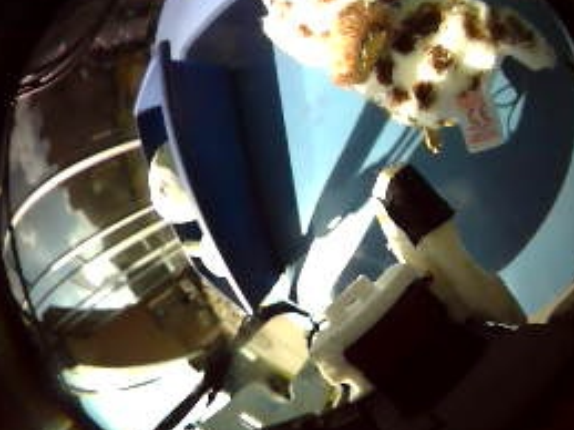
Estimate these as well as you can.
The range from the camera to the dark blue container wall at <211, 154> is 17.0 centimetres.
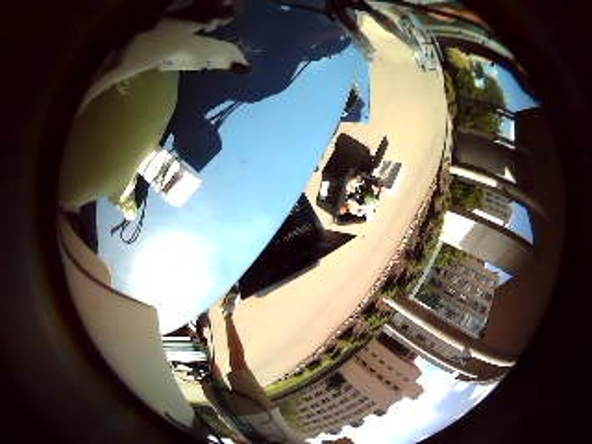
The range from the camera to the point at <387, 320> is 450.8 centimetres.
